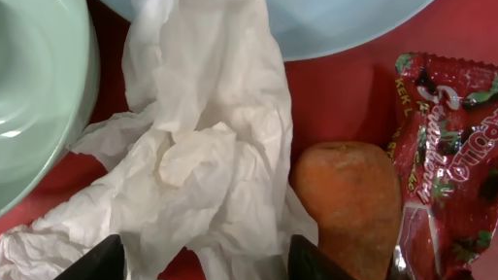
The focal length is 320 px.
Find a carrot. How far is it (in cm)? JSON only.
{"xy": [346, 186], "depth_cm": 10.1}
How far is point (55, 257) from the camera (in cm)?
11.5
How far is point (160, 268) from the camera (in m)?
0.093
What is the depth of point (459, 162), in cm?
12.8
